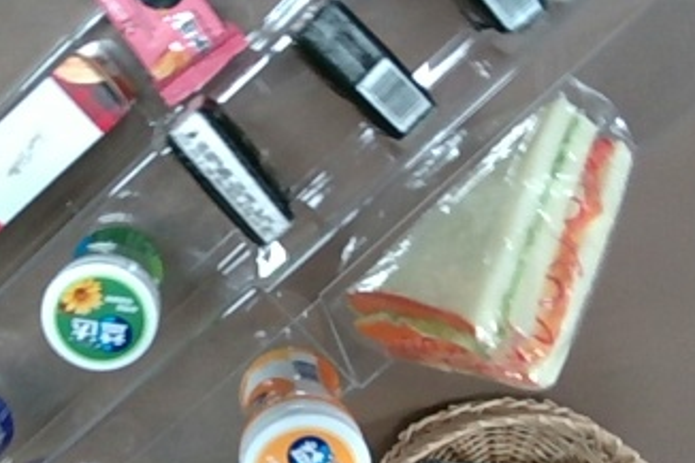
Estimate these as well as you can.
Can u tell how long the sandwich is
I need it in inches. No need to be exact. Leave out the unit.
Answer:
6
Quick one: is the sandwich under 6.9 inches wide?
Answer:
Yep
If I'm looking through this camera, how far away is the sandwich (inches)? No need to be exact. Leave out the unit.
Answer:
13
